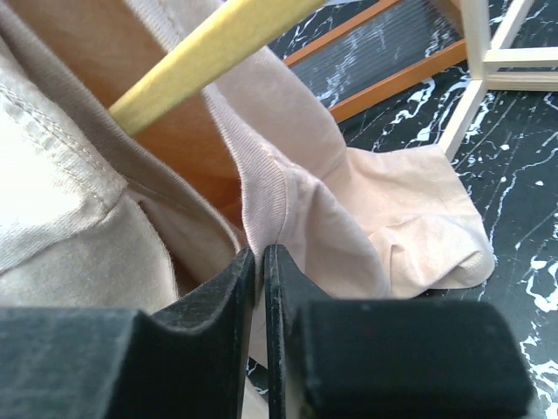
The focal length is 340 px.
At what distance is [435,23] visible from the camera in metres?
0.449

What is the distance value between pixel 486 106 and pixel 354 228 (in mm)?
257

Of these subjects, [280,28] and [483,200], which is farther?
[483,200]

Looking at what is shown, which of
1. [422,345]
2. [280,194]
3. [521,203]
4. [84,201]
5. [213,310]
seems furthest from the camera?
[521,203]

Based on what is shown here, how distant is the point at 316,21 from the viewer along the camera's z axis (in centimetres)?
60.6

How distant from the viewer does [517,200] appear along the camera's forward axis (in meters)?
0.293

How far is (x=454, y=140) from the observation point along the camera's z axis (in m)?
0.332

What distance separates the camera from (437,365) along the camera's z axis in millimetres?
30

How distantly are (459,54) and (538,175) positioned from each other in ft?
0.552

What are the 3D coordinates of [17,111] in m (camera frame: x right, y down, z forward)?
(-0.079, -0.030, 0.102)

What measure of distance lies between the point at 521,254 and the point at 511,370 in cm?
29.9

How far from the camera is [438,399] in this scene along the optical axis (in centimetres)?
2.8

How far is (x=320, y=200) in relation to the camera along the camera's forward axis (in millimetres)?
180

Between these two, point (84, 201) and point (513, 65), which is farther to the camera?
point (513, 65)

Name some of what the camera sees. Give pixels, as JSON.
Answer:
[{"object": "hanger bar", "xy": [218, 44]}, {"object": "shirt", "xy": [350, 209]}]

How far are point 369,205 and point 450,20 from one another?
0.285m

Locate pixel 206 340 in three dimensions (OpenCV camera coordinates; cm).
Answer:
(-1.2, 2.1, 5.5)

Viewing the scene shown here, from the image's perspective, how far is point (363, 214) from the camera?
32.6 centimetres
